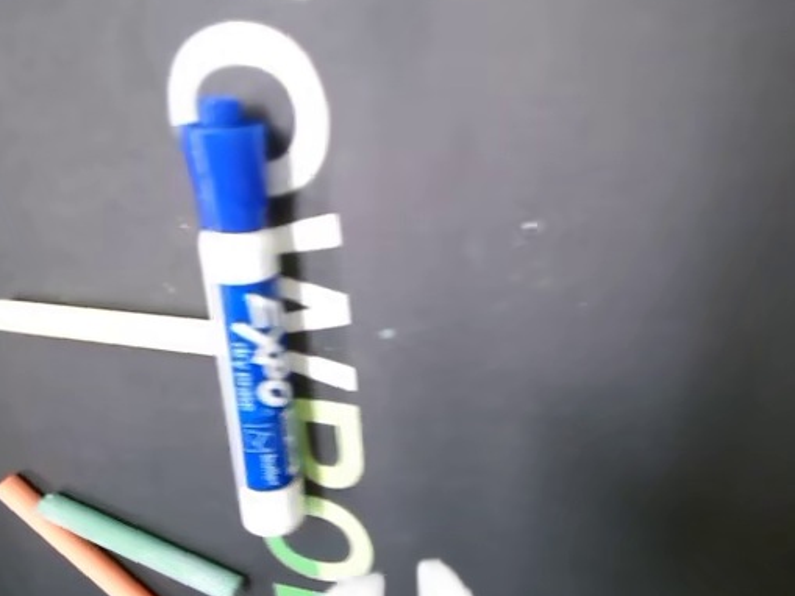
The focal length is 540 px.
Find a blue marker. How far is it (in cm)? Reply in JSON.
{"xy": [222, 145], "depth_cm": 11.5}
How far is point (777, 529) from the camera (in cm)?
13.7
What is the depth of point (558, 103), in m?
0.109
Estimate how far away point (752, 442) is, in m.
0.129
